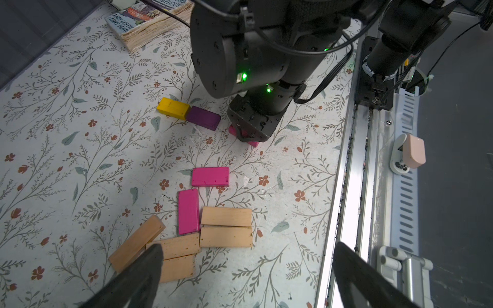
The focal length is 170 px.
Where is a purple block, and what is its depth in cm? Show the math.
Pixel: (199, 117)
Opposite edges: (188, 112), (218, 123)
Size in pixels = √((218 − 188)² + (123 − 112)²) = 32 px
Actual size ≈ 6.2 cm
Depth = focal length × actual size / size in pixels = 170 × 6.2 / 32 = 32.9 cm
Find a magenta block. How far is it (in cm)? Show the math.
Pixel: (206, 176)
Opposite edges: (192, 177), (229, 176)
Size in pixels = √((229 − 192)² + (177 − 176)²) = 37 px
Actual size ≈ 6.0 cm
Depth = focal length × actual size / size in pixels = 170 × 6.0 / 37 = 27.6 cm
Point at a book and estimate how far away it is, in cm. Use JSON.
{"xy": [139, 22], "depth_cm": 41.2}
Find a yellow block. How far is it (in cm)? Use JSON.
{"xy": [173, 108], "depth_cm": 33.5}
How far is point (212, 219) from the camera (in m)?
0.26
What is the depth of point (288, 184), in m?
0.29
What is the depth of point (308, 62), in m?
0.14
